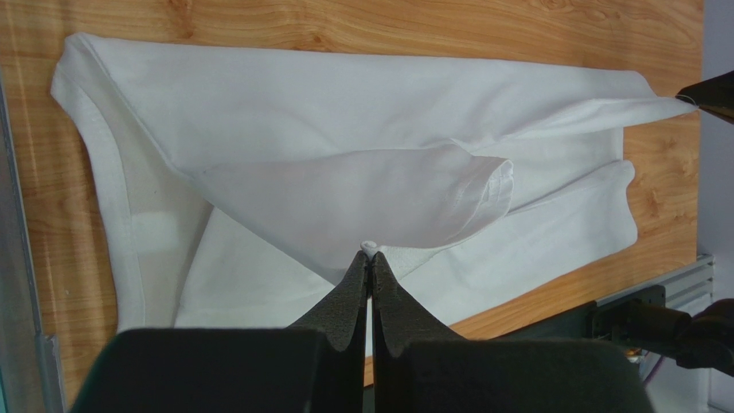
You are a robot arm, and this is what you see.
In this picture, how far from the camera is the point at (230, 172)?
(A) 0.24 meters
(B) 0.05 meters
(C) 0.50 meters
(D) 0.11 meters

(A)

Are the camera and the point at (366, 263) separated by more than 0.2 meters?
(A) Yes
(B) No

(B)

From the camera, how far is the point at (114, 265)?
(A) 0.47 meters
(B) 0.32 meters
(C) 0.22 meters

(C)

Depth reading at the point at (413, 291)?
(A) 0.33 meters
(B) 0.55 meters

(A)

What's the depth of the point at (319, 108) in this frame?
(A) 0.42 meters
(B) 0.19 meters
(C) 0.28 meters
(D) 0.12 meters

(C)

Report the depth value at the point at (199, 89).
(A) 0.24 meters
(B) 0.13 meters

(A)

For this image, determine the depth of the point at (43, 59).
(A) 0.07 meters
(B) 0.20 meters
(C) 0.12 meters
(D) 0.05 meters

(B)

